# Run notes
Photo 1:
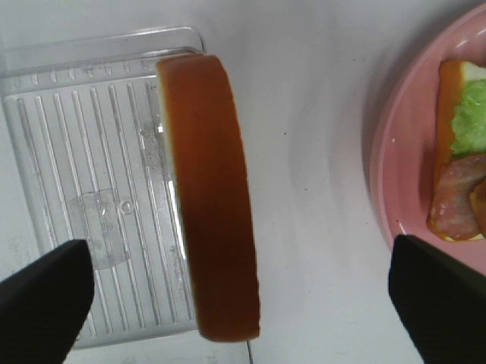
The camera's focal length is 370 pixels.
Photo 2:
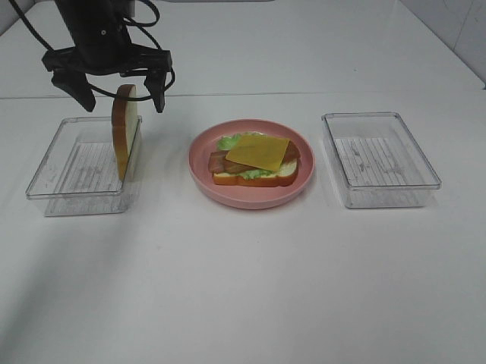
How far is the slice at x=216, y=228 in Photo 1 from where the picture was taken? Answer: The camera is 106 mm from the slice at x=216, y=228 in Photo 1.
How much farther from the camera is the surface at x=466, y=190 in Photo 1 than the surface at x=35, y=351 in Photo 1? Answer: Close to 131 mm.
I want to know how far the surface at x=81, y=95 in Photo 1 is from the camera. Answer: It's about 231 mm away.
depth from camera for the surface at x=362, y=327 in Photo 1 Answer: I'd estimate 265 mm.
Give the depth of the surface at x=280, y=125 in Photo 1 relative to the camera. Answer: It's 241 mm away.
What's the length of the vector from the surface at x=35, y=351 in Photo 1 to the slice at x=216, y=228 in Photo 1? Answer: I'd say 52 mm.
